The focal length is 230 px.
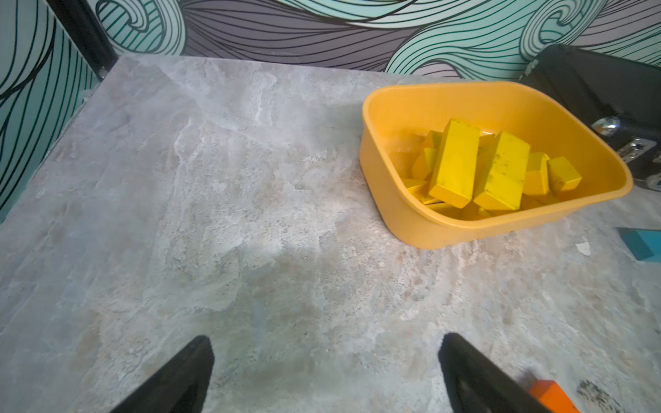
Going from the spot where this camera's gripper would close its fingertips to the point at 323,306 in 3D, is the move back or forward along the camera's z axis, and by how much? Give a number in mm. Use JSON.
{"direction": "forward", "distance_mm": 88}

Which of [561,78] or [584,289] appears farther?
[561,78]

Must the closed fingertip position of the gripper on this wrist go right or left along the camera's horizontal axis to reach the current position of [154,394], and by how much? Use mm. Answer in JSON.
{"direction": "left", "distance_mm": 48}

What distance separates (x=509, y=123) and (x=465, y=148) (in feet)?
0.523

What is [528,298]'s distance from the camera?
8.24 inches

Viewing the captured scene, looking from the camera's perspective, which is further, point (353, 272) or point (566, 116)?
point (566, 116)

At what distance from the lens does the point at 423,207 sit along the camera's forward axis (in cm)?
16.4

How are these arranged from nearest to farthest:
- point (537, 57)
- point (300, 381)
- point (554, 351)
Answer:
1. point (300, 381)
2. point (554, 351)
3. point (537, 57)

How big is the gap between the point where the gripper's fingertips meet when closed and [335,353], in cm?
8.6

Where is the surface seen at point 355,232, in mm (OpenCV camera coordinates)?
(28, 21, 220)

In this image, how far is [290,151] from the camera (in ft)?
0.868

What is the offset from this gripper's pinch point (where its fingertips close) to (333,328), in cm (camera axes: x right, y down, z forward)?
(0.5, 3.4, 8.1)

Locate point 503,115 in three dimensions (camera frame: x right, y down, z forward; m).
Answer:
(0.230, -0.115, 0.301)

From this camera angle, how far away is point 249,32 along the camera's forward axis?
1.165 ft

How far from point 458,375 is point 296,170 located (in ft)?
0.687

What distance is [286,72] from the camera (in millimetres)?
350

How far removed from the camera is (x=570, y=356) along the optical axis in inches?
7.37

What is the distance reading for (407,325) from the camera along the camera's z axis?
18.3 cm

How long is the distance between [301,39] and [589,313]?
0.467 metres

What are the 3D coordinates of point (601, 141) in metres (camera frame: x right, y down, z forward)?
(0.278, -0.064, 0.234)

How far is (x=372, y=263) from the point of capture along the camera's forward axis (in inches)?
8.15

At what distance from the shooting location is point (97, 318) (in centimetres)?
16.0

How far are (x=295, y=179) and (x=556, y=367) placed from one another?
0.875 ft

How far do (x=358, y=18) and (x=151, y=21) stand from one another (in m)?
0.304

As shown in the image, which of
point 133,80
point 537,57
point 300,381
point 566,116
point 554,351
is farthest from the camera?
point 537,57

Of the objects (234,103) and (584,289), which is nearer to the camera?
(584,289)

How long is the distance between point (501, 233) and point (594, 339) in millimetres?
104
